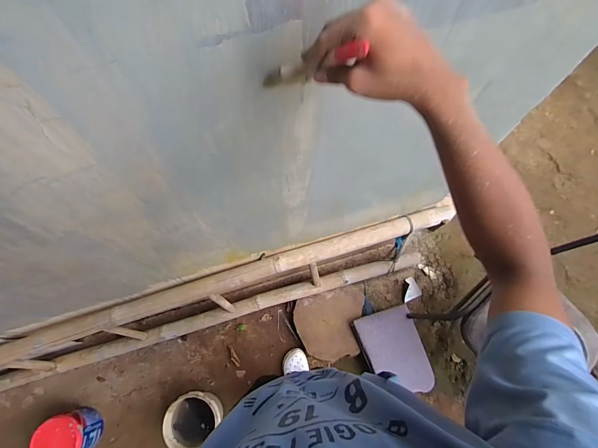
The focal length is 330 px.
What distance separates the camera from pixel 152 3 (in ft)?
1.051

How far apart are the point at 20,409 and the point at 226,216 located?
1444mm

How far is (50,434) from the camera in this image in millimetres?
1207

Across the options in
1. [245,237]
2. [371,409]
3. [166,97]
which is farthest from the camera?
[245,237]

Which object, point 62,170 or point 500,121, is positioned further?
point 500,121

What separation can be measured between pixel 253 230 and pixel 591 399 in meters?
0.800

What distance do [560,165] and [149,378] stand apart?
7.895 ft

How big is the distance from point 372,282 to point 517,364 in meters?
1.410

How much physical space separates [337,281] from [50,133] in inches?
50.61

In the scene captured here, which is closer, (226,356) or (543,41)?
(543,41)

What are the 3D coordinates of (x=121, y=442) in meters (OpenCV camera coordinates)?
(-0.768, 0.947, 1.398)

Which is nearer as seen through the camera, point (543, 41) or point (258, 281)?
point (543, 41)

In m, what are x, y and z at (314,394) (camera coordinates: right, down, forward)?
(0.021, 0.248, 0.478)

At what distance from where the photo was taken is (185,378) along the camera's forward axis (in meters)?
1.474

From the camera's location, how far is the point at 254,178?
0.694 metres

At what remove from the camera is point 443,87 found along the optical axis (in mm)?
317

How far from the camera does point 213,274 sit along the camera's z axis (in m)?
1.168

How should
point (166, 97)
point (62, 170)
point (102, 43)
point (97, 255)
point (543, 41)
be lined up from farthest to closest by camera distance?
point (97, 255), point (543, 41), point (62, 170), point (166, 97), point (102, 43)

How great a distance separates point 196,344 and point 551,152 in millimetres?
2173

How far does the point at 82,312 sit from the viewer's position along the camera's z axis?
3.624 ft

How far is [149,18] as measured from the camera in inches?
13.00

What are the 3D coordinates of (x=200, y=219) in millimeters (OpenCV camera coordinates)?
(-236, -9, 788)

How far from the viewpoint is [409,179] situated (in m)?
1.142
